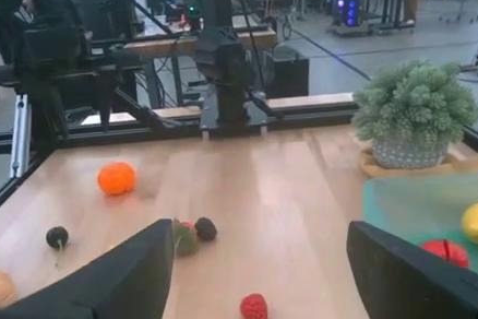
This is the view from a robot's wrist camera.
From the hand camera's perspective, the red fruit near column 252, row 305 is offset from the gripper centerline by 148 mm down.
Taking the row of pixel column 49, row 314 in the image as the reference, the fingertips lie above it.
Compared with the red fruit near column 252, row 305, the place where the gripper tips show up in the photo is higher.
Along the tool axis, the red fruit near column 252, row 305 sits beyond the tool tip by 146 mm.
